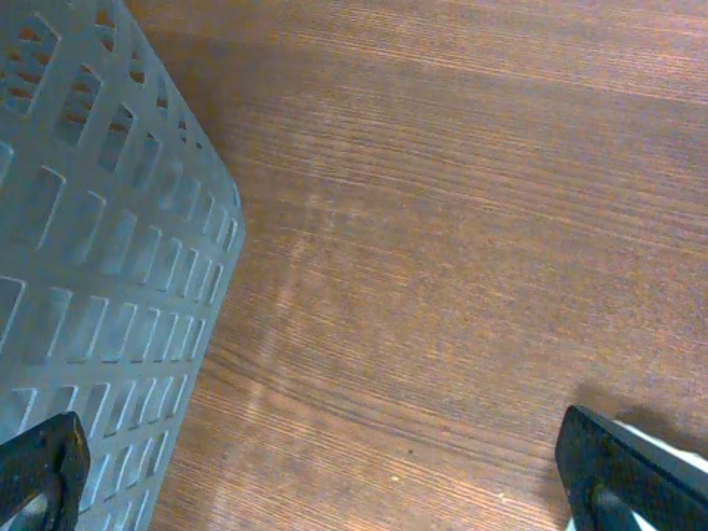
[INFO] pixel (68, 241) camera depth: 16.3 centimetres.
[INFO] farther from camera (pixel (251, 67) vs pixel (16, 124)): Pixel (251, 67).
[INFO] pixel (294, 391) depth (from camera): 33.4 centimetres.
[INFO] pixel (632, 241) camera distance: 32.2 centimetres.
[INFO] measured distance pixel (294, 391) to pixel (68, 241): 20.4 centimetres.
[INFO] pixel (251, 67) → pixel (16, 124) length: 30.1 centimetres.
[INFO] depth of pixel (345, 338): 33.6 centimetres.
